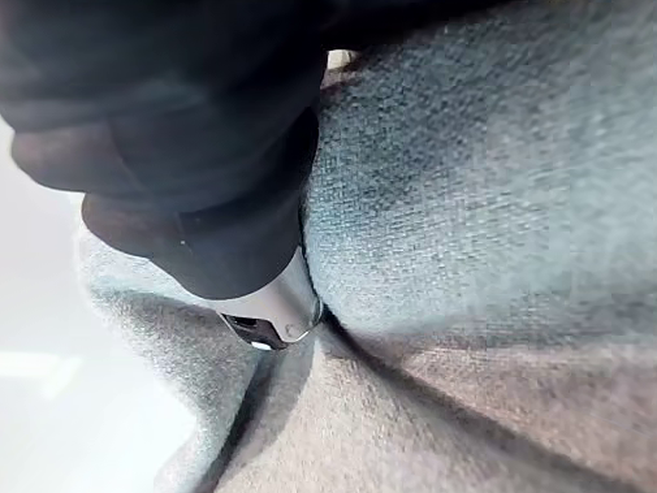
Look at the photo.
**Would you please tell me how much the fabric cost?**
I'm sorry, but I can't tell the fabric's price from the photo.

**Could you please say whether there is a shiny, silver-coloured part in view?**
Yes, there is.

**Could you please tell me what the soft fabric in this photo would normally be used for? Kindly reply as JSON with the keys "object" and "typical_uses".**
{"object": "fabric", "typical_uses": ["clothing", "covering furniture", "blankets"]}

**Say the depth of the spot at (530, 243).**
Maybe 6.3 cm.

